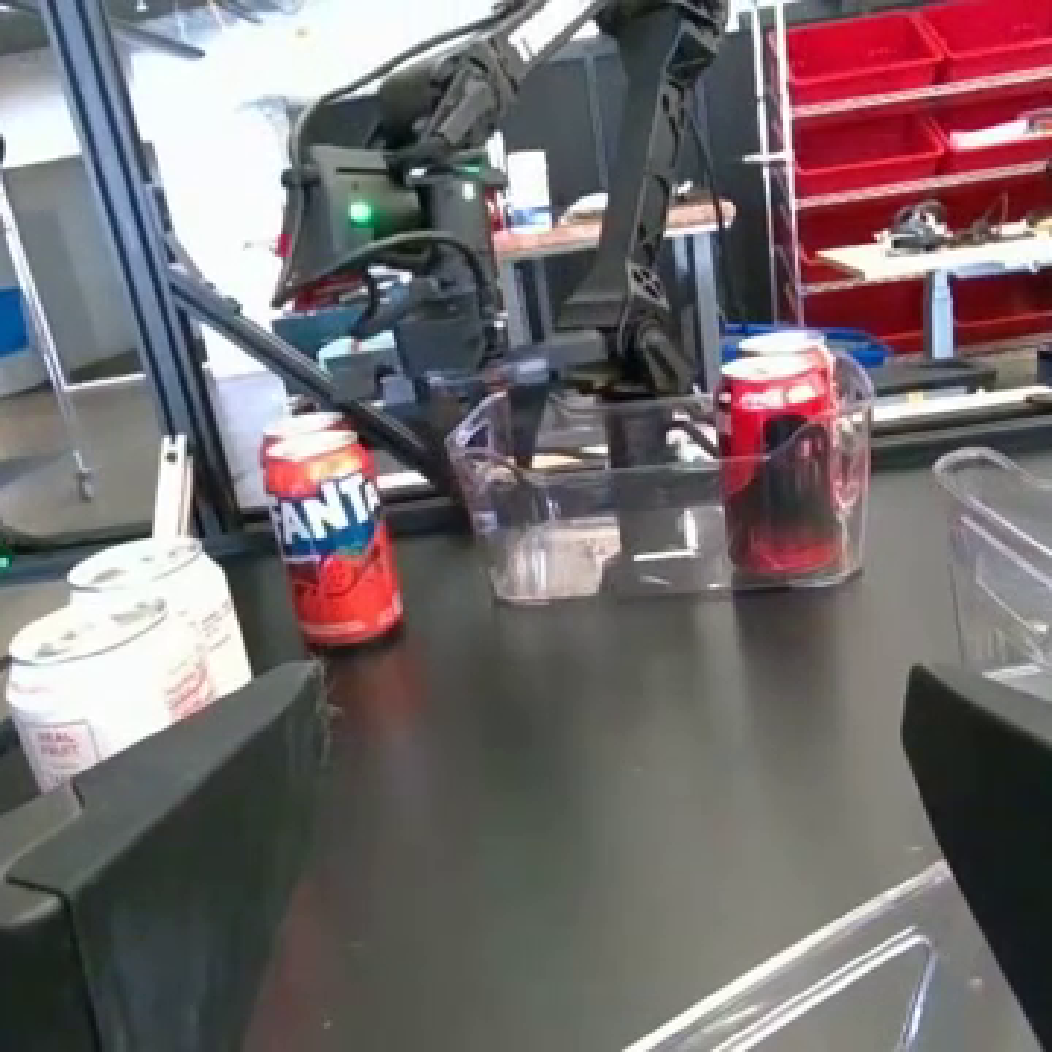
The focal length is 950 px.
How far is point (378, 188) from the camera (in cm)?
56.0
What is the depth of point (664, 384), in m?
0.702
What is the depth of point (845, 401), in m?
0.548
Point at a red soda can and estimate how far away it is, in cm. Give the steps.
Position in the image: (775, 398)
Edges: (773, 354), (783, 573)
Size in the image = √((783 − 773)² + (573 − 354)²) = 219 px
Physical size ≈ 12.6 cm
Distance from the camera = focal length × physical size / size in the image = 950 × 12.6 / 219 = 54.7 cm
